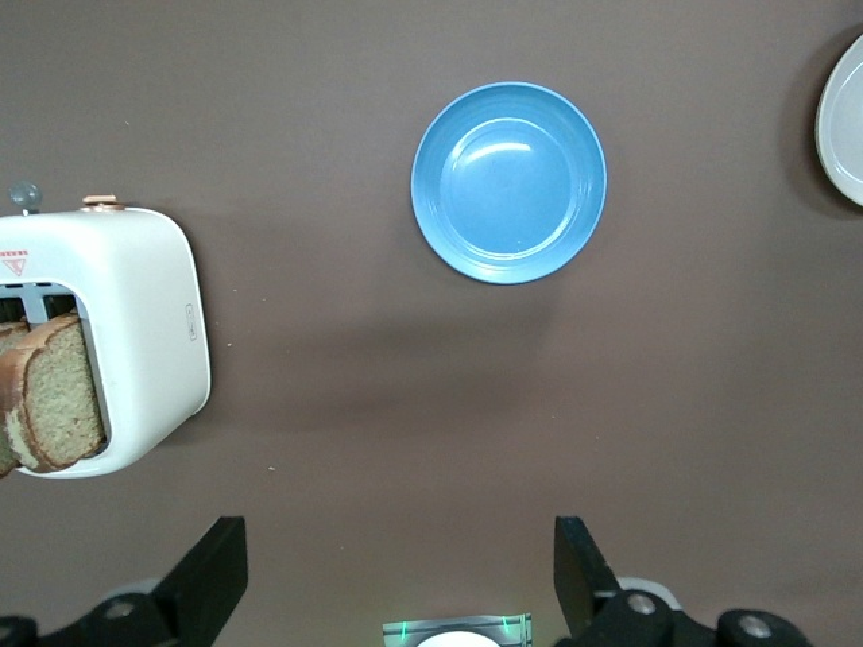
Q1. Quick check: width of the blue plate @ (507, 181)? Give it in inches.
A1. approx. 7.8 inches

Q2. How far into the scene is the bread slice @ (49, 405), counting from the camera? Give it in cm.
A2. approx. 37.9 centimeters

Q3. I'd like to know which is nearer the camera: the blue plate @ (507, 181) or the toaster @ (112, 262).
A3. the toaster

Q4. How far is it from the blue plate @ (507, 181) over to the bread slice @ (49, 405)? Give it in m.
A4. approx. 0.448 meters

